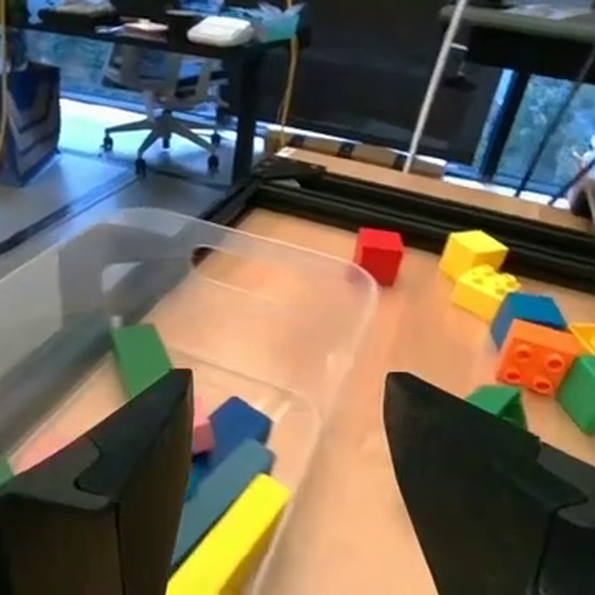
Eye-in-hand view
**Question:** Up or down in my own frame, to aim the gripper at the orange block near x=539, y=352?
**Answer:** Down.

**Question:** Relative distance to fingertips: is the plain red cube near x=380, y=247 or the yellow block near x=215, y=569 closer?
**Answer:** The yellow block.

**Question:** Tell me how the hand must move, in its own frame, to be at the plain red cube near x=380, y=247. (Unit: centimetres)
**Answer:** 9.9cm right, 3.7cm down, 27.5cm forward.

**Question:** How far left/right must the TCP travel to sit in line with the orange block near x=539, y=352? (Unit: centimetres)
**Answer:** 16.5cm right.

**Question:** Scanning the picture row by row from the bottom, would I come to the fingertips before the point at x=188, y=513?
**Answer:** No.

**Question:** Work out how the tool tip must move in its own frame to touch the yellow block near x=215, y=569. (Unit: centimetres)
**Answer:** 1.4cm left, 8.8cm down, 3.9cm forward.

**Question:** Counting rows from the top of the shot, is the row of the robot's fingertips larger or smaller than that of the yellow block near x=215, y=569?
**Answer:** Smaller.

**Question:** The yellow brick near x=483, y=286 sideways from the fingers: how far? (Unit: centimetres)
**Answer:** 16.5cm right.

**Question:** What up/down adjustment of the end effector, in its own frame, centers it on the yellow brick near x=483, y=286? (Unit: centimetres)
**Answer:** 5.9cm down.

